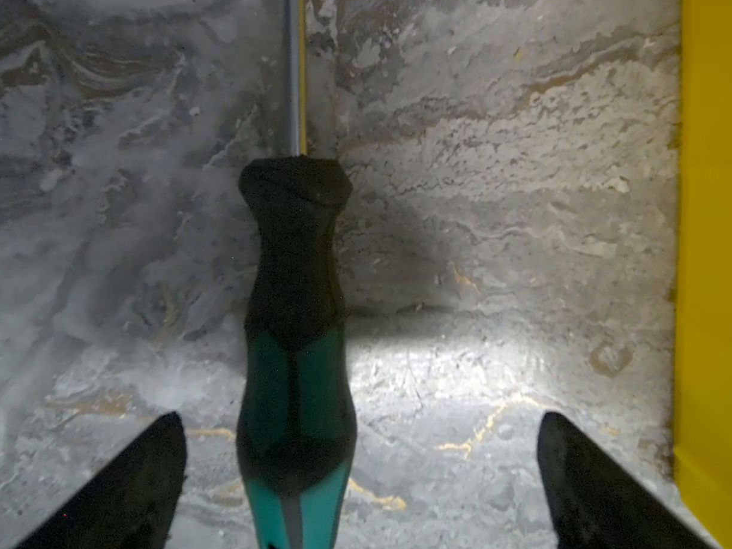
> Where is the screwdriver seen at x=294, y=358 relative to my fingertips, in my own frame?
Relative to the gripper's fingertips, the screwdriver seen at x=294, y=358 is positioned 1.7 centimeters to the left, 1.5 centimeters up and 1.2 centimeters forward.
